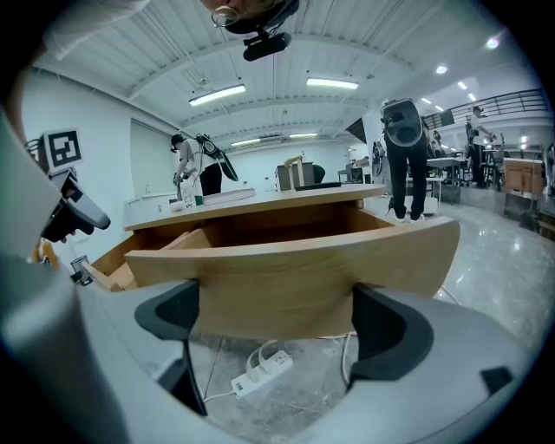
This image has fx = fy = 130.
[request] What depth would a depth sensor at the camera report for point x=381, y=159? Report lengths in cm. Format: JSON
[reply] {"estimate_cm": 237}
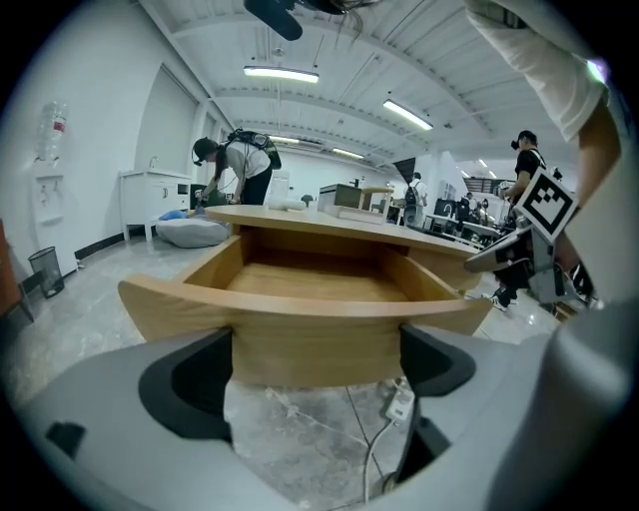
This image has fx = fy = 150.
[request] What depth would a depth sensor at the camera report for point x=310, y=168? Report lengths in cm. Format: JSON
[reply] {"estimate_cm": 528}
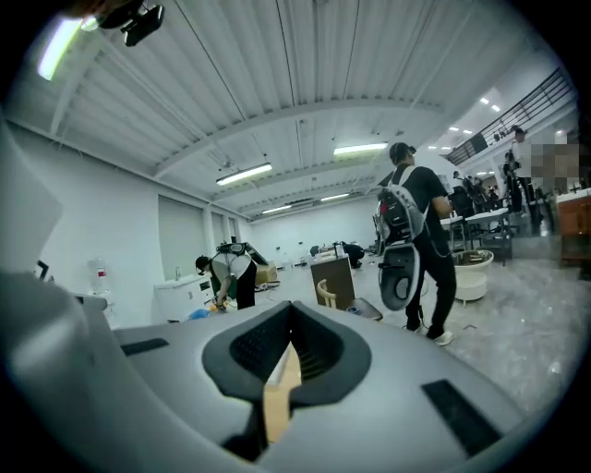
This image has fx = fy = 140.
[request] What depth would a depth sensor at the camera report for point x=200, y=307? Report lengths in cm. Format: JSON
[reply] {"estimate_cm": 212}
